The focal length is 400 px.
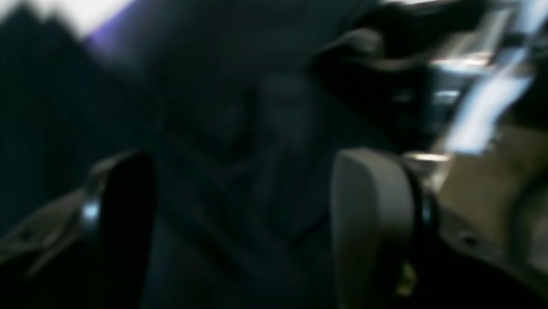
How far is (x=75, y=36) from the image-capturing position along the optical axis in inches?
7.24

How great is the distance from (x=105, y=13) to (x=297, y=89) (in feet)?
0.338

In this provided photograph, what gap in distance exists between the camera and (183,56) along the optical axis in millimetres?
209

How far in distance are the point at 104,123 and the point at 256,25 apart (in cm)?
10.3

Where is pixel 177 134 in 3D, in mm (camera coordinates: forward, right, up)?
(197, -47, 9)

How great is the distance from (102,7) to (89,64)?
0.028m

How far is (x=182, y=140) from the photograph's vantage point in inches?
7.75

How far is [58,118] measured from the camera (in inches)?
6.91

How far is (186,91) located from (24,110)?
74mm

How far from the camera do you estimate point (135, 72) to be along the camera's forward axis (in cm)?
19.5

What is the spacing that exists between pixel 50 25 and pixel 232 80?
0.288 feet

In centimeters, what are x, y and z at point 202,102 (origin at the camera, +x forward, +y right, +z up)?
(20.8, -3.7, 2.6)

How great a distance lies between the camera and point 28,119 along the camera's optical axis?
0.557 ft

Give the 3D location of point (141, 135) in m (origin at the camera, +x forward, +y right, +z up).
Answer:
(0.190, -0.063, 0.009)

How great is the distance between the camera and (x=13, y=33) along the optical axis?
17.1 centimetres

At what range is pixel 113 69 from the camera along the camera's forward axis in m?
0.191

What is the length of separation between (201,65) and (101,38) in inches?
1.93

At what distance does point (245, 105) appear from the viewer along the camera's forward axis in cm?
21.6
